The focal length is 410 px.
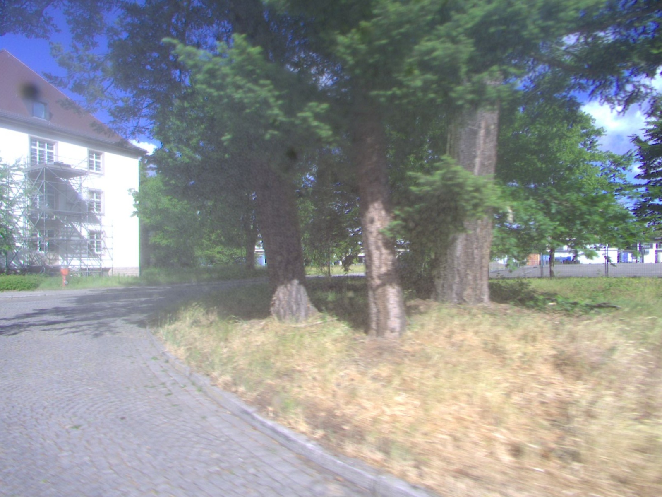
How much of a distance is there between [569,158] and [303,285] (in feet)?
58.3

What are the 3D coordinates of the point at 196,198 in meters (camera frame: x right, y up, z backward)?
(-2.66, 0.96, -8.08)

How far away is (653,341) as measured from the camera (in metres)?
5.40

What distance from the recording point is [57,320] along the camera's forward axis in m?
11.4

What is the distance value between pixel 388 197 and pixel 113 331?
24.3ft

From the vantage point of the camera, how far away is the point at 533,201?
835 cm

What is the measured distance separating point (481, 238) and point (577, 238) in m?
2.96

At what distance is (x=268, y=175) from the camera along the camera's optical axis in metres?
6.91

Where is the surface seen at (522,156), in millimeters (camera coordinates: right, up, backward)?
(4262, 1971, -9013)

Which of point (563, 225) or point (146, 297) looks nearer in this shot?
point (563, 225)

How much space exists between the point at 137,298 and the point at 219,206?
36.1ft

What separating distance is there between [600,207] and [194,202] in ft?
26.1

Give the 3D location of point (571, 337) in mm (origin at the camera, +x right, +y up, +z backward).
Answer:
(3331, -1180, -5545)

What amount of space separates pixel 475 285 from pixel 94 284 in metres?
23.7

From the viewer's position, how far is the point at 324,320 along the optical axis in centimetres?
700

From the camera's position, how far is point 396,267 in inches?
226

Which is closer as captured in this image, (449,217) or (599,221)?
(449,217)

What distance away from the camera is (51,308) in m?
13.9

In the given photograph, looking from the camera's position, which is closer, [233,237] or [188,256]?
[233,237]

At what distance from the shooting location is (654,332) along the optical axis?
557cm

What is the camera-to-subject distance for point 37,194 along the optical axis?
29886 mm

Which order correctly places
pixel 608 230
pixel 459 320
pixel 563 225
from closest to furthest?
pixel 459 320, pixel 608 230, pixel 563 225

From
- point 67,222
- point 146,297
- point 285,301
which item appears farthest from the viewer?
point 67,222
